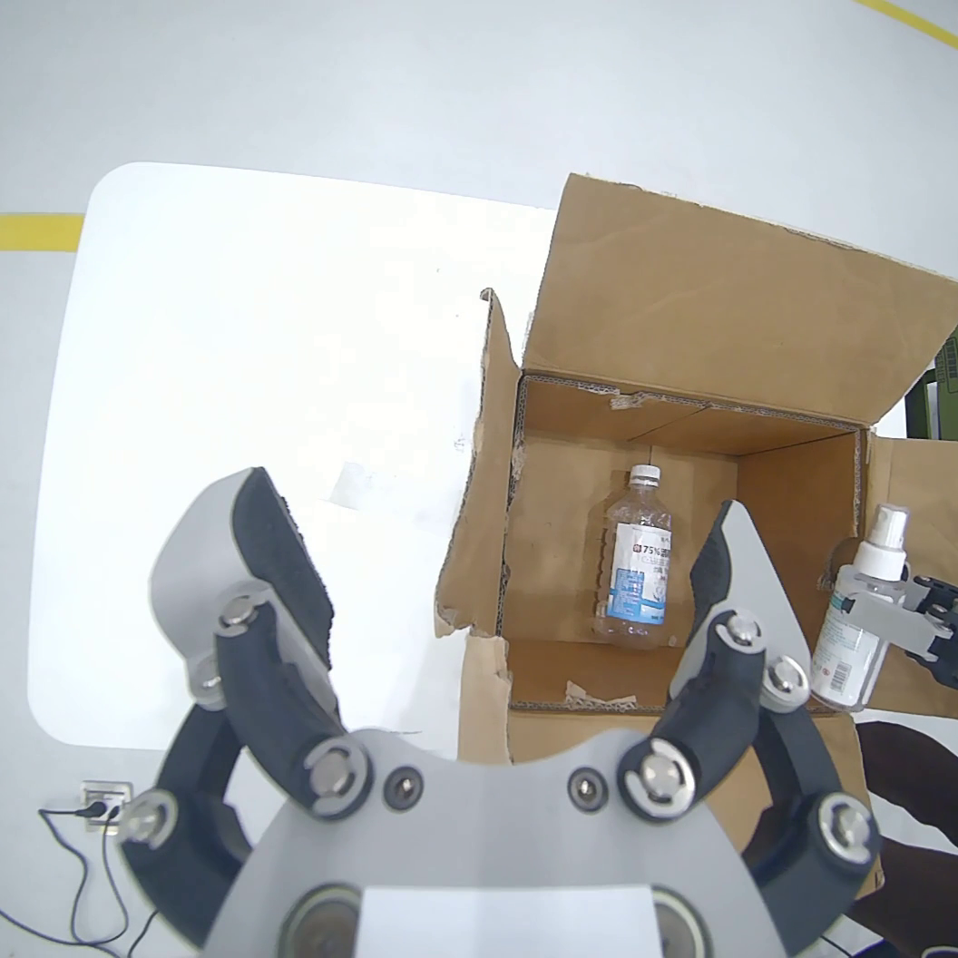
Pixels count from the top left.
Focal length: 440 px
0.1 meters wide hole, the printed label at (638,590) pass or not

yes

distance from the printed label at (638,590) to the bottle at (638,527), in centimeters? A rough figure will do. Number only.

6

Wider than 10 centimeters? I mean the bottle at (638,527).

no

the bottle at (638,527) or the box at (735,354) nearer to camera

box

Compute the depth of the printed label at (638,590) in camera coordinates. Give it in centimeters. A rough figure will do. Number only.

41

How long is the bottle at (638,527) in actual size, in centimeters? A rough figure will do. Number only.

18

